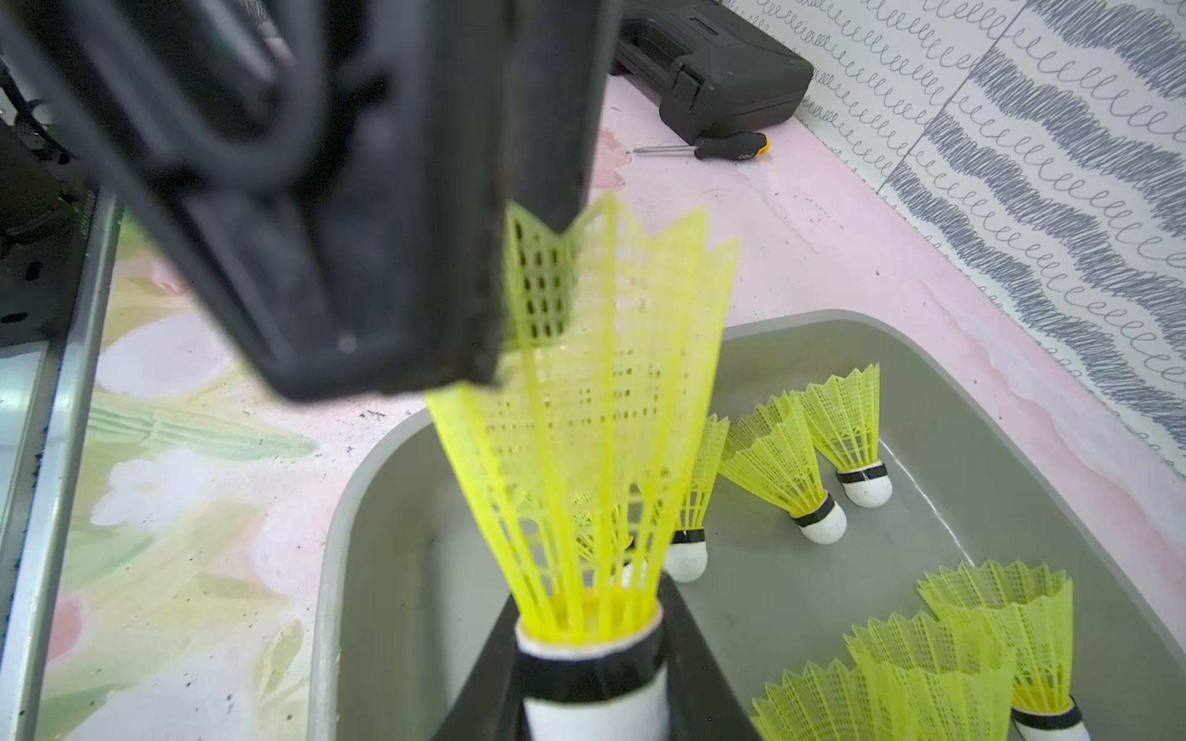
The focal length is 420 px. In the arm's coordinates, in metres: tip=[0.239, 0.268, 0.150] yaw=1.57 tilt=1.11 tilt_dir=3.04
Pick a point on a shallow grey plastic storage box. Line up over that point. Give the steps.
Shallow grey plastic storage box: pixel (414, 588)
Spot straight below the gripper: (590, 598)
Error right in the image ≈ -0.060 m
Error up in the image ≈ 0.021 m
Image right, in the arm's axes = (cos(yaw), sin(yaw)) = (cos(1.57), sin(1.57)) = (0.001, 1.000)
Image up, in the arm's axes = (-sin(yaw), cos(yaw)) = (-1.000, 0.001)
Move = error right × image right + error up × image up = -0.060 × (0.001, 1.000) + 0.021 × (-1.000, 0.001) = (-0.021, -0.060) m
New position = tip + move = (0.239, 0.268) + (-0.021, -0.060) = (0.218, 0.208) m
Length of the move = √((-0.021)² + (-0.060)²) = 0.064 m
Lined up already (within 0.02 m)? 0.064 ≥ 0.02, so no
